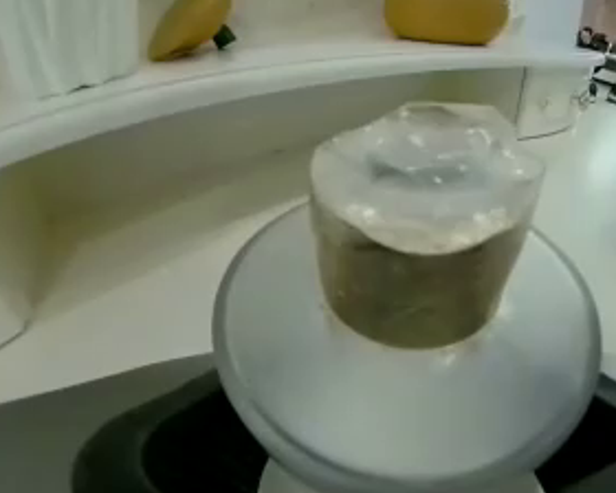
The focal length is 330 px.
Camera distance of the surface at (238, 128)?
The distance between the lens and the surface at (238, 128) is 237 millimetres.
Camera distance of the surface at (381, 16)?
The distance between the lens and the surface at (381, 16) is 230 millimetres.
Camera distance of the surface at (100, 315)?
The distance between the lens and the surface at (100, 315) is 153 millimetres.
